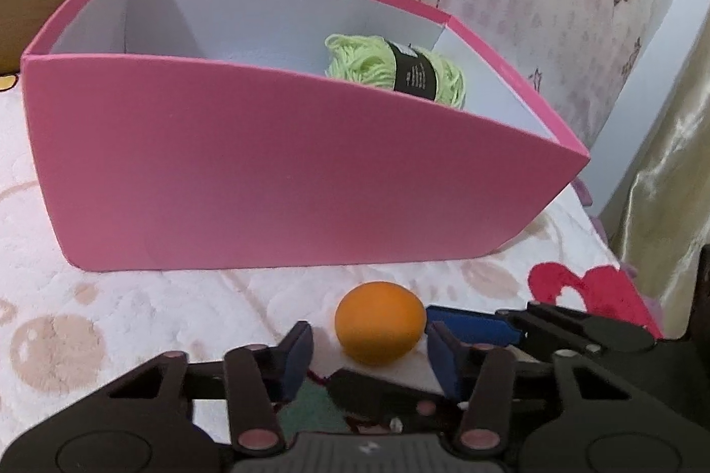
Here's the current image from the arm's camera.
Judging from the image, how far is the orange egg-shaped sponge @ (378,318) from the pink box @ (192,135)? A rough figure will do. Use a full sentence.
Taking depth into account, the orange egg-shaped sponge @ (378,318) and the pink box @ (192,135) are 4 in apart.
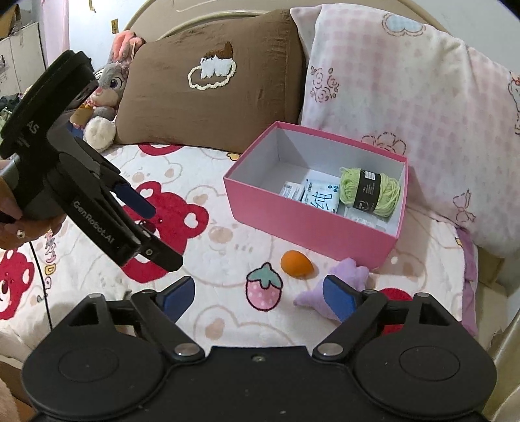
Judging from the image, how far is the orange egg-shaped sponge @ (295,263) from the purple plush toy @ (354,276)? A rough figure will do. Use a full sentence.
Taking depth into account, the orange egg-shaped sponge @ (295,263) and the purple plush toy @ (354,276) are 4 in apart.
